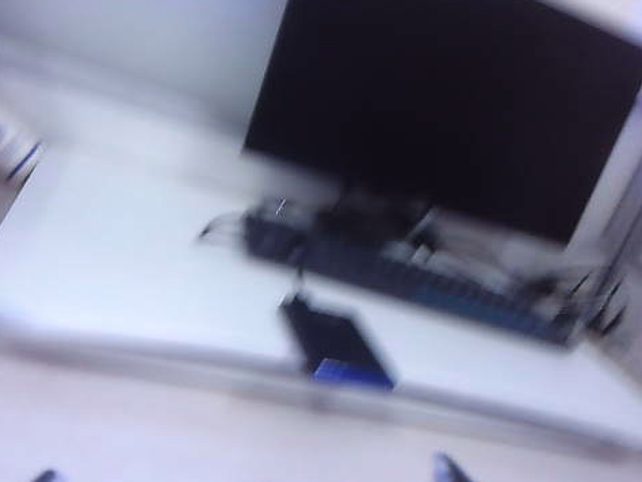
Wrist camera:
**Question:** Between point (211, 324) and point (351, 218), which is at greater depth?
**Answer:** point (351, 218)

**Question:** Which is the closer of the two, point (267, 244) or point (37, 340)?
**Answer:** point (37, 340)

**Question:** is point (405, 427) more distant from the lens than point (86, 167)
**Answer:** no

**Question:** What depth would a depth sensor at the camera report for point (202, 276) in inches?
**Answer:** 23.1 inches

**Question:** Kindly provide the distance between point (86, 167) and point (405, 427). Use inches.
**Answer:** 19.1 inches

